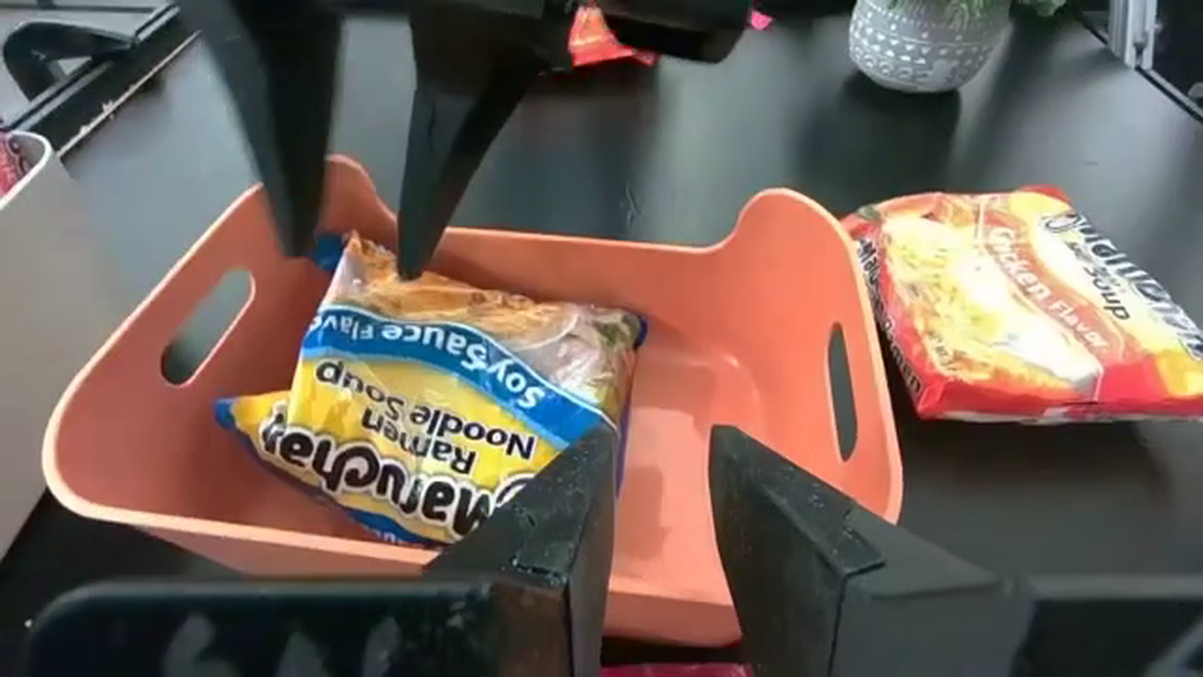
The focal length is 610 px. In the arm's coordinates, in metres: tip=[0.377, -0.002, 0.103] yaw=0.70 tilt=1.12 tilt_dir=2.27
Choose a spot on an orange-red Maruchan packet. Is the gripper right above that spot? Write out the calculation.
Orange-red Maruchan packet: at (1042, 335)
Where the gripper would land: (642, 635)
Error right in the image ≈ 0.150 m
Error up in the image ≈ 0.094 m
Image right, in the arm's axes = (cos(yaw), sin(yaw)) = (cos(0.70), sin(0.70)) = (0.765, 0.644)
Image up, in the arm's axes = (-sin(yaw), cos(yaw)) = (-0.644, 0.765)
Move = error right × image right + error up × image up = 0.150 × (0.765, 0.644) + 0.094 × (-0.644, 0.765) = (0.054, 0.169) m
New position = tip + move = (0.377, -0.002) + (0.054, 0.169) = (0.431, 0.167) m
Length of the move = √(0.054² + 0.169²) = 0.177 m
Lined up (within 0.02 m)? 0.177 ≥ 0.02, so no
